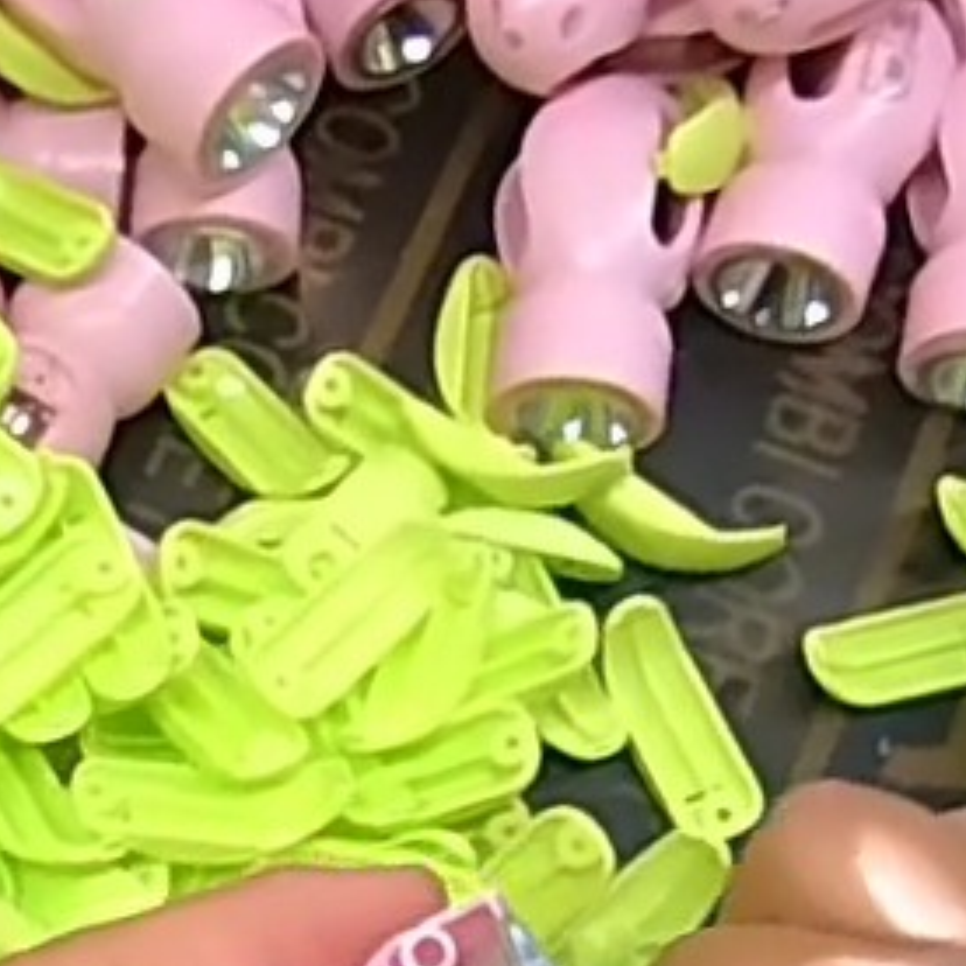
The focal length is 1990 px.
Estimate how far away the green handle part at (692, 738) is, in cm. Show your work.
Edge pixels: (611, 608), (736, 841)
True size ≈ 4.4 cm
Apparent size = √((736 - 611)² + (841 - 608)²) = 264 px
Depth = focal length × true size / apparent size = 1990 × 4.4 / 264 = 33.2 cm
